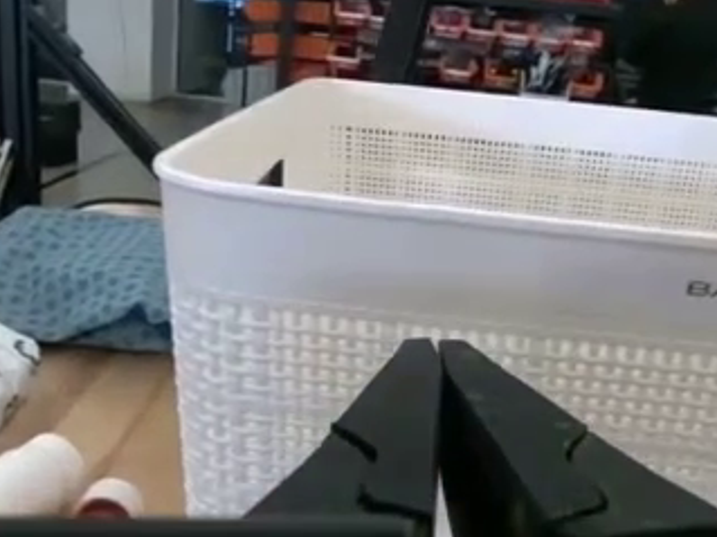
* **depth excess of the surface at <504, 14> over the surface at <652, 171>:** 159.0 cm
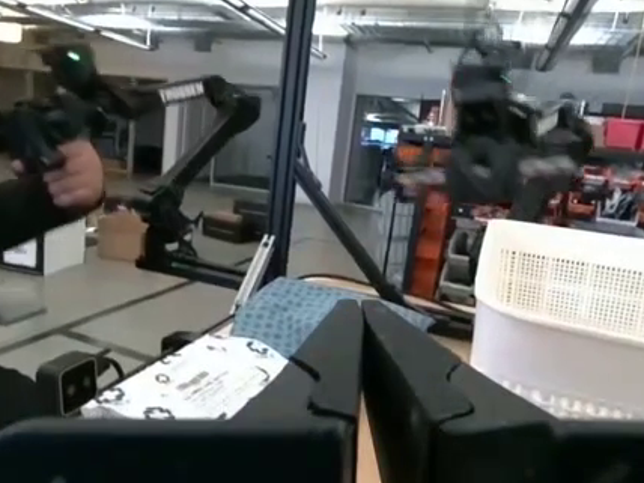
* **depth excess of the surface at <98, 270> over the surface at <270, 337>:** 251.6 cm
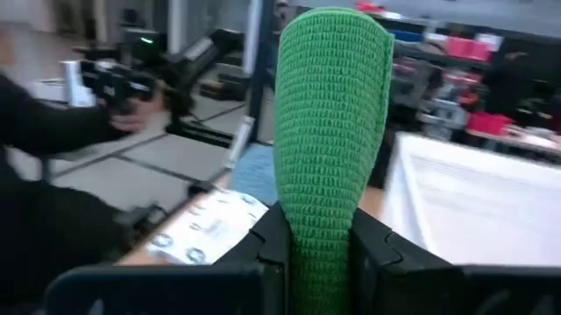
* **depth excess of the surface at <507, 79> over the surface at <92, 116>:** 236.9 cm
